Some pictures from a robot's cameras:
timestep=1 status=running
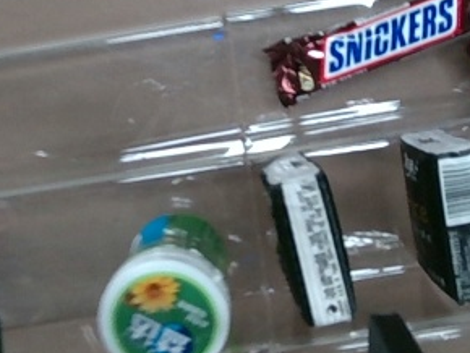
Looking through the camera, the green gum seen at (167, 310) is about 27.1 centimeters away.
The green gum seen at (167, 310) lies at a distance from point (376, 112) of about 21.7 centimeters.
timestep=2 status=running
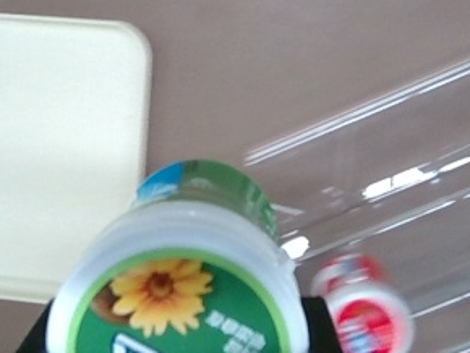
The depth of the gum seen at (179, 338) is 13.3 centimeters.
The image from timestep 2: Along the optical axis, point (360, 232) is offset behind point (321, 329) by 44.1 centimeters.
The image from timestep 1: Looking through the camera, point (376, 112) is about 42.0 centimeters away.
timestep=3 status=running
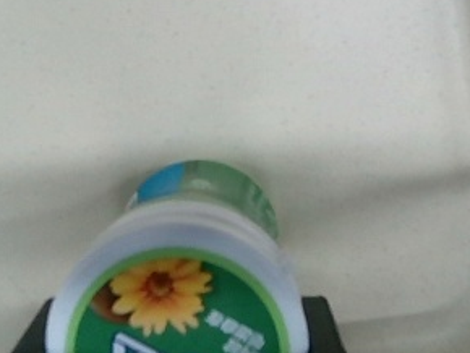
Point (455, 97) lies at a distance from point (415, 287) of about 6.4 centimeters.
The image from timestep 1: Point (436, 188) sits 29.0 centimeters from the camera.
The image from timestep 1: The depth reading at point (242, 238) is 43.3 centimeters.
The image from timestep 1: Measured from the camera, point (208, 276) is 27.4 centimeters away.
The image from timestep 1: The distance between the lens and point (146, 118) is 42.3 centimeters.
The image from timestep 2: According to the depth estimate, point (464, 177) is 55.6 centimeters from the camera.
